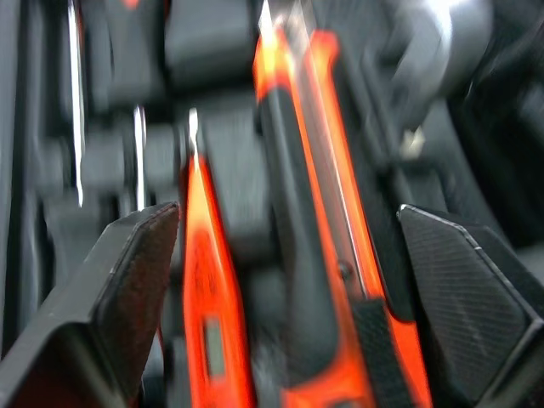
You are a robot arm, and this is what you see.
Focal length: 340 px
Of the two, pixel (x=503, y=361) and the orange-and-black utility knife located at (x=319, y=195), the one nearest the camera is pixel (x=503, y=361).
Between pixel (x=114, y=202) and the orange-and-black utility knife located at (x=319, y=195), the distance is 0.08 m.
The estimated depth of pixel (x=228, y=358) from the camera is 0.10 m.
